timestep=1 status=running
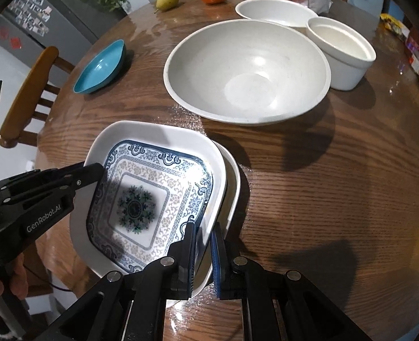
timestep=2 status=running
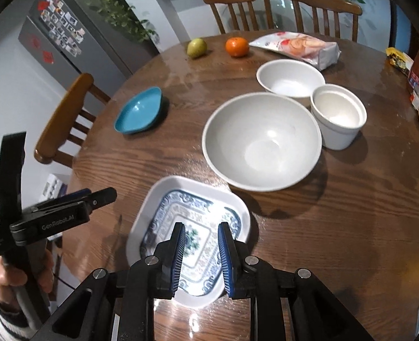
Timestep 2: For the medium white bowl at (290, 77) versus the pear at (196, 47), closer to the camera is the medium white bowl.
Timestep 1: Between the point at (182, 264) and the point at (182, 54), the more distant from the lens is the point at (182, 54).
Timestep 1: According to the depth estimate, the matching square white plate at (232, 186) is 13.3 centimeters from the camera.
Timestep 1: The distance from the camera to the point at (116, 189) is 15.5 centimeters.
